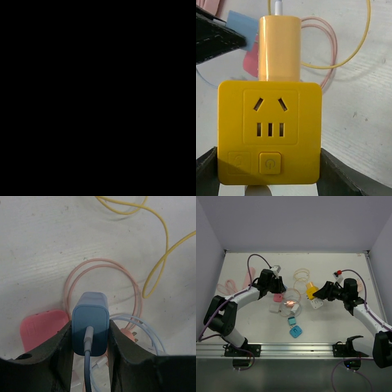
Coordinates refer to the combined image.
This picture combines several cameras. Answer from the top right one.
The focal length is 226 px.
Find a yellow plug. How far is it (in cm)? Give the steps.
Pixel: (279, 48)
Edge pixels: (259, 48), (300, 48)
Span in pixels = 300 - 259 = 41 px
Real span: about 2.5 cm
Depth = focal length * real span / span in pixels = 226 * 2.5 / 41 = 13.8 cm
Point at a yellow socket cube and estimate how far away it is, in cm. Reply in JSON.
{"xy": [269, 132], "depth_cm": 12.6}
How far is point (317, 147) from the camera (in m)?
0.127
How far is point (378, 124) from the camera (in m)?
0.242
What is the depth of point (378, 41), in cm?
24.8
